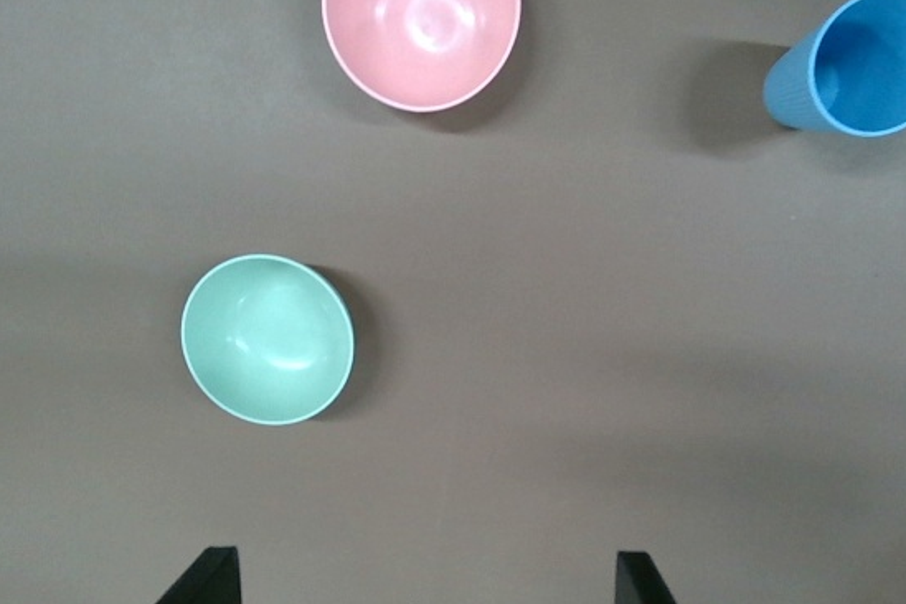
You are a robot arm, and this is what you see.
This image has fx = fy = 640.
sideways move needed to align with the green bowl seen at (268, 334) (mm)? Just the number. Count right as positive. -161
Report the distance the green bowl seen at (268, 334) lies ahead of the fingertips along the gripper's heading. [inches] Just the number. 15
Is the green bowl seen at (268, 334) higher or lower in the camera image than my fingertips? higher
